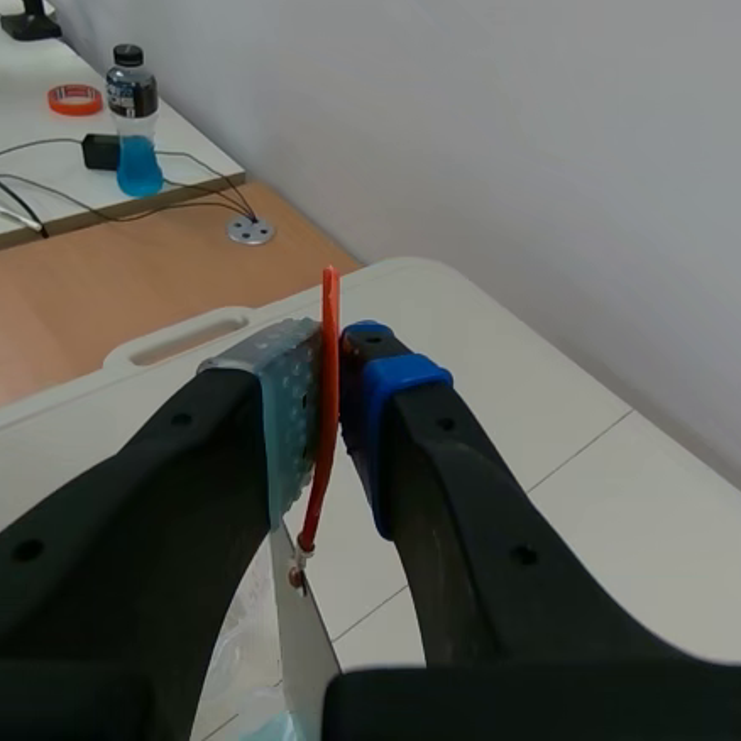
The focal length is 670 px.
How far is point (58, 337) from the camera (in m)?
0.800
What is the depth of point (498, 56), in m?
0.698
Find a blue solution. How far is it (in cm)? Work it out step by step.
Location: (141, 173)
Endpoints: (131, 136), (143, 195)
Apparent size = sqrt((143 - 131)^2 + (195 - 136)^2) = 60 px
True size ≈ 9.1 cm
Distance = focal length * true size / apparent size = 670 * 9.1 / 60 = 101.6 cm
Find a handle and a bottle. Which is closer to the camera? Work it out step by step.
Handle: pixel (171, 342), depth ≈ 54.9 cm
Bottle: pixel (129, 82), depth ≈ 90.9 cm
Depths: 54.9 < 90.9
Closer to the camera: handle
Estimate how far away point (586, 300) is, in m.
0.733
